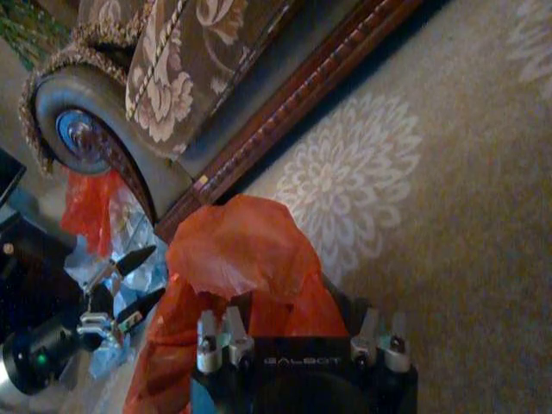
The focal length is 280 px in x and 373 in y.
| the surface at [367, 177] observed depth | 23.9 inches |
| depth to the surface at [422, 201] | 19.0 inches |
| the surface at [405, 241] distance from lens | 18.5 inches |
